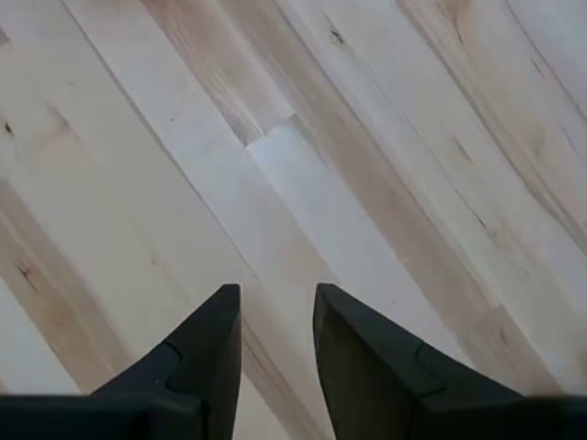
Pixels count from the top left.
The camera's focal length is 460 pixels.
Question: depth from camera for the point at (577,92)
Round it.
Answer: 38 cm

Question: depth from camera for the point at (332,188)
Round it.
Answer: 33 cm

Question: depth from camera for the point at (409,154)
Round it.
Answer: 34 cm

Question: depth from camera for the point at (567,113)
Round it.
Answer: 37 cm

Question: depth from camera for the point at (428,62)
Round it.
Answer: 35 cm

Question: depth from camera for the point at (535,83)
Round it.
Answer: 37 cm

